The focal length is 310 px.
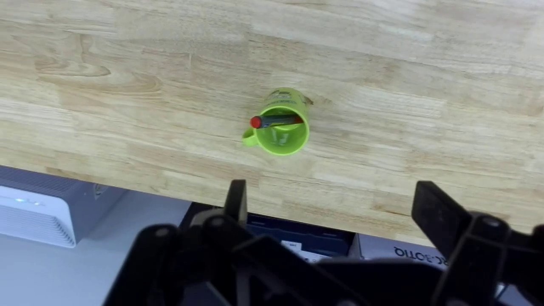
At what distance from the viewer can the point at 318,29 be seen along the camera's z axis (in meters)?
0.494

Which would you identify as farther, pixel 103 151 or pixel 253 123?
pixel 103 151

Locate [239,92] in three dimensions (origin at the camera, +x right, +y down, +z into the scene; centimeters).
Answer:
(-6.2, -11.2, 55.9)

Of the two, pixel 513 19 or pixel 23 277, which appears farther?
pixel 23 277

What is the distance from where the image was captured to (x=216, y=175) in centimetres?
65.4

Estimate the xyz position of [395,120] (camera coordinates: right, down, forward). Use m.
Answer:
(0.216, -0.061, 0.554)

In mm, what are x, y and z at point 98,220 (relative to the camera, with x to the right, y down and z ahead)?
(-695, 259, 1236)

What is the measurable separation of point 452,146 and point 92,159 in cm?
72.1

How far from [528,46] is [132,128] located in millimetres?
692

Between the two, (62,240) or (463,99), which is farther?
(62,240)

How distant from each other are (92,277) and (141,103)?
0.816 meters

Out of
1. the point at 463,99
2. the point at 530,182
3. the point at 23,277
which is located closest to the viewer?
the point at 463,99

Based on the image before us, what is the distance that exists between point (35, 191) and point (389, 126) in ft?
3.556

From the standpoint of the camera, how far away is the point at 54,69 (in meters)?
0.574

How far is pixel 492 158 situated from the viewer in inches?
22.44

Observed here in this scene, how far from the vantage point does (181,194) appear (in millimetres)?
689

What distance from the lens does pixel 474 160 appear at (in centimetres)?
57.6

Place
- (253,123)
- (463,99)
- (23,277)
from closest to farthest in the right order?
(253,123) → (463,99) → (23,277)

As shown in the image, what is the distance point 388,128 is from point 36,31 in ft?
2.108

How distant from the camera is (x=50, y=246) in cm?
115.0

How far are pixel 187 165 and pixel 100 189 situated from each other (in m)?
0.738

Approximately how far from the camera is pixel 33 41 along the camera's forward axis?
55.3cm

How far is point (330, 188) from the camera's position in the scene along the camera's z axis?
2.098ft
